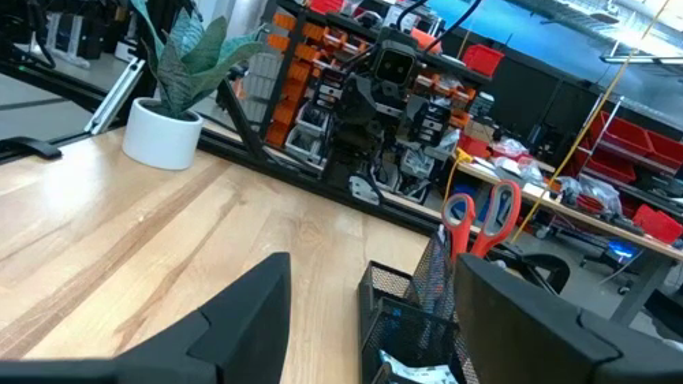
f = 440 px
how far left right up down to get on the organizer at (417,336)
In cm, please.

right: 7.1 centimeters, down: 20.9 centimeters

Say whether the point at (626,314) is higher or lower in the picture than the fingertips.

lower

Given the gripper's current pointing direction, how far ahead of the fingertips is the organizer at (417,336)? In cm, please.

about 23.6 centimeters

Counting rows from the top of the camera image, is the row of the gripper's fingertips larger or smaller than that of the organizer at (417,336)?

smaller

